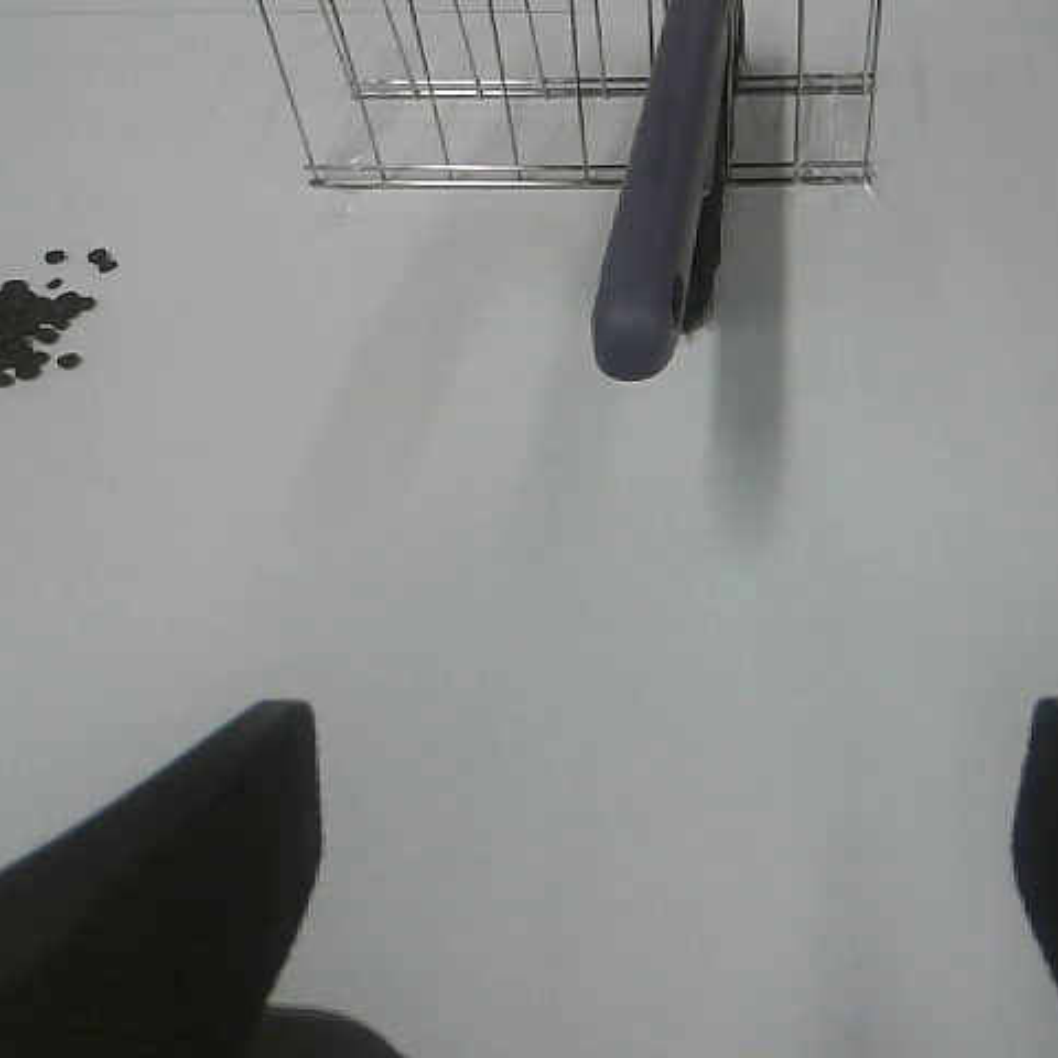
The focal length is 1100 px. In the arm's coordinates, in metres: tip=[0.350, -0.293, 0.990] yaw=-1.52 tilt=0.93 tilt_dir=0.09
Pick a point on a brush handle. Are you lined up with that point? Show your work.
Brush handle: pixel (664, 223)
Where the gripper would land, going straight down: (700, 1041)
Offset right in the image ≈ -0.004 m
Offset up in the image ≈ 0.237 m
Image right, in the arm's axes = (cos(yaw), sin(yaw)) = (cos(-1.52), sin(-1.52)) = (0.051, -0.999)
Image up, in the arm's axes = (-sin(yaw), cos(yaw)) = (0.999, 0.051)
Move = offset right × image right + offset up × image up = -0.004 × (0.051, -0.999) + 0.237 × (0.999, 0.051) = (0.237, 0.016) m
Target = tip + move = (0.350, -0.293) + (0.237, 0.016) = (0.587, -0.277) m
Distance to move = √(0.237² + 0.016²) = 0.238 m
Lined up (within 0.02 m)? 0.238 ≥ 0.02, so no
